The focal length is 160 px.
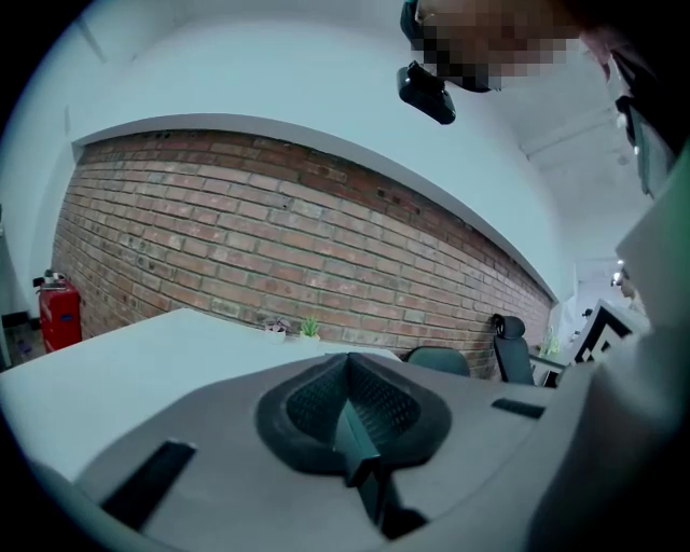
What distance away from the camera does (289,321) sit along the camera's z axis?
52.9cm

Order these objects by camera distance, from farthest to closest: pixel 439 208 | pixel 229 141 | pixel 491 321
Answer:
pixel 491 321
pixel 439 208
pixel 229 141

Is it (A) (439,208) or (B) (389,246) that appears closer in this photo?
(B) (389,246)

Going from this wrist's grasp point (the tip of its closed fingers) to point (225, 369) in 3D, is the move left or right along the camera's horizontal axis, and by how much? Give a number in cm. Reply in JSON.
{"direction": "left", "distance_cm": 24.6}

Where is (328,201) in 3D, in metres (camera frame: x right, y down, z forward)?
(-0.066, -0.273, 0.564)

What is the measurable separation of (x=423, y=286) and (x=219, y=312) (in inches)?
31.50

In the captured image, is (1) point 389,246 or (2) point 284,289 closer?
(2) point 284,289

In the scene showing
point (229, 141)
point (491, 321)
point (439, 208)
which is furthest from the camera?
point (491, 321)

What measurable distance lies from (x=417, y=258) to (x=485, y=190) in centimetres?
55.8

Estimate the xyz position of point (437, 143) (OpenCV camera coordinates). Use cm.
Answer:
(39.9, -57.9, 54.3)

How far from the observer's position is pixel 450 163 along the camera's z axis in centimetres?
56.0

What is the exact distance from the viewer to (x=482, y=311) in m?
0.807

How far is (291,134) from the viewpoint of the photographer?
1.440 ft

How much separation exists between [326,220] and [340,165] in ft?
0.800

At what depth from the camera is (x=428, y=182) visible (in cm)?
53.5

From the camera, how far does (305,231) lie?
0.544 m

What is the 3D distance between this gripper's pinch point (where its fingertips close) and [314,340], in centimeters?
39.0

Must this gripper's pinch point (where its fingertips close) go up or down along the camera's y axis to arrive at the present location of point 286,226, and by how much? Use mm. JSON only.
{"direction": "up", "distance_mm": 220}

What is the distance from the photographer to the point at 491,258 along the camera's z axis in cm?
82.7

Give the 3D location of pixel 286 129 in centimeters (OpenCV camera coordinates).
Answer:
(-20.2, -48.9, 41.9)

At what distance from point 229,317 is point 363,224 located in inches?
23.08

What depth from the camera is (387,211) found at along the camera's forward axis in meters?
0.626

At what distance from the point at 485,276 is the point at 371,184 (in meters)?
0.856

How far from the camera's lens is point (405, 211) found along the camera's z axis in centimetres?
65.0

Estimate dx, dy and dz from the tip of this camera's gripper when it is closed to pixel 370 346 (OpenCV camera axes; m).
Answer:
(0.087, 0.229, 0.499)

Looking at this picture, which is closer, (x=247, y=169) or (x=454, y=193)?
(x=247, y=169)

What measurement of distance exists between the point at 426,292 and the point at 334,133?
714 mm
